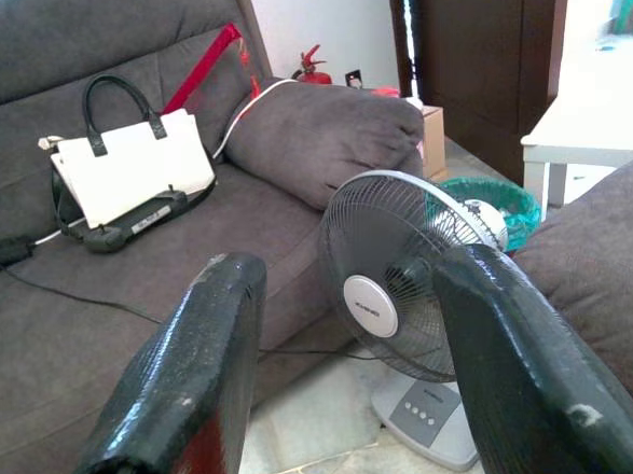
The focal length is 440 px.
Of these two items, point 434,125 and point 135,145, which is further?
point 434,125

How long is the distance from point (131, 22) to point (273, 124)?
44.5cm

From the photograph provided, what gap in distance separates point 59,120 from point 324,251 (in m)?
0.72

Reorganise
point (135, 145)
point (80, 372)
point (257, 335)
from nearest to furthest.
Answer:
point (257, 335) < point (80, 372) < point (135, 145)

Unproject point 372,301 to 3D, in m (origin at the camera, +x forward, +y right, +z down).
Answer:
(0.618, 0.079, 0.091)

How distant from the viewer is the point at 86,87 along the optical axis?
1000mm

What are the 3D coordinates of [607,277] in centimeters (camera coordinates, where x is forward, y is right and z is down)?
(37.5, 25.3, 3.5)

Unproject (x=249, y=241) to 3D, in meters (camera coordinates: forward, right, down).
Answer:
(0.797, -0.122, 0.009)

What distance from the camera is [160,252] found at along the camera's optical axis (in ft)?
2.61

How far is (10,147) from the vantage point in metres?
0.96

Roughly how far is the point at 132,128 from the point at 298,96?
0.37 m

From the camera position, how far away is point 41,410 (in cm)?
65.4

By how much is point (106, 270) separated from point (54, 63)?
21.57 inches

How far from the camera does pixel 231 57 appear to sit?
109.6 centimetres

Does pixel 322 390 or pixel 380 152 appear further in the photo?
pixel 322 390

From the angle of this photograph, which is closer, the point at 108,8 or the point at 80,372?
the point at 80,372

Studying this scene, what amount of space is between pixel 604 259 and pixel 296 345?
2.008 ft

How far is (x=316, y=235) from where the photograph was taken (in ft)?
2.65

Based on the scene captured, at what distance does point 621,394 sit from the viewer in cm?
5.9

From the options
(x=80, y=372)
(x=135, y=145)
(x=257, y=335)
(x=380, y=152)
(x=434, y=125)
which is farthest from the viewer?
(x=434, y=125)

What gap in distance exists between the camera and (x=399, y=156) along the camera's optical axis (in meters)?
0.81

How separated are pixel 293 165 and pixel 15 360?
0.56 m

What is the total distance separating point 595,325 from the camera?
0.38 m
